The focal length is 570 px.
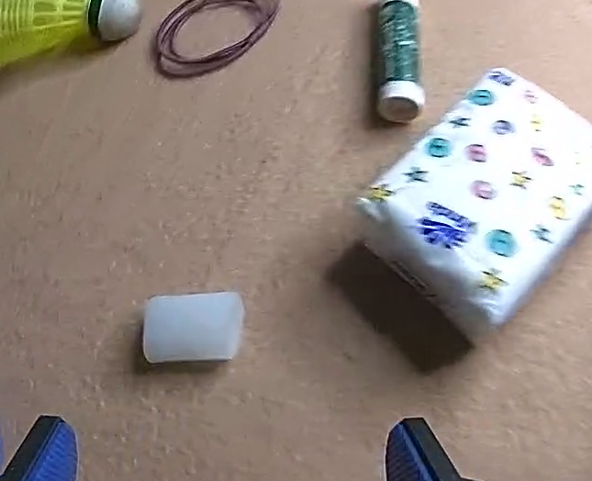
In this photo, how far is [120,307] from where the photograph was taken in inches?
7.46

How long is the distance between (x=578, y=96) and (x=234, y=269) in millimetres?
146

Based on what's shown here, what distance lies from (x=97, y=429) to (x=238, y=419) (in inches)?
1.91

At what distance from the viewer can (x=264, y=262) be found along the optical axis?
187mm

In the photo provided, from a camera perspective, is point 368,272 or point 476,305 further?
point 368,272

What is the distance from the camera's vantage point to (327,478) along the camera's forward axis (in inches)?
6.06

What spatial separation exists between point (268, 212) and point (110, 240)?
6.0 centimetres

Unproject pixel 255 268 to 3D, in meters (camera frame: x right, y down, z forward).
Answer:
(-0.013, 0.009, 0.187)

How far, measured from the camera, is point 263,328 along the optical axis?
178mm

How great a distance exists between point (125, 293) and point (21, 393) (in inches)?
2.13

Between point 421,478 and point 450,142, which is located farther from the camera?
point 450,142

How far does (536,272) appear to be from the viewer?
0.14 m

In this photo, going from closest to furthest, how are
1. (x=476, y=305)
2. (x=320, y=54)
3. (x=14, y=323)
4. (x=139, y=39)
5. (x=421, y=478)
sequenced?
(x=421, y=478) < (x=476, y=305) < (x=14, y=323) < (x=320, y=54) < (x=139, y=39)

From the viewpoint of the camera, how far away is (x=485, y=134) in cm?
16.2

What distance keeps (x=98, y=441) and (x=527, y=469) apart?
5.31 inches

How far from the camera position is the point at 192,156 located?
0.21 m

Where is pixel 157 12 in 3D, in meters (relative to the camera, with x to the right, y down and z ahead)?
(-0.065, -0.113, 0.256)

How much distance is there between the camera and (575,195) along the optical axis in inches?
5.88

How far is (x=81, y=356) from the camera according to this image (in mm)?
184

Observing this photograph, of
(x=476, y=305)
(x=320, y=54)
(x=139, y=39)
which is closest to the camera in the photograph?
(x=476, y=305)

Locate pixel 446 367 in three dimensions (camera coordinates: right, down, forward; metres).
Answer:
(0.046, 0.037, 0.162)

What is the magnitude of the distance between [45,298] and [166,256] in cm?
5.1
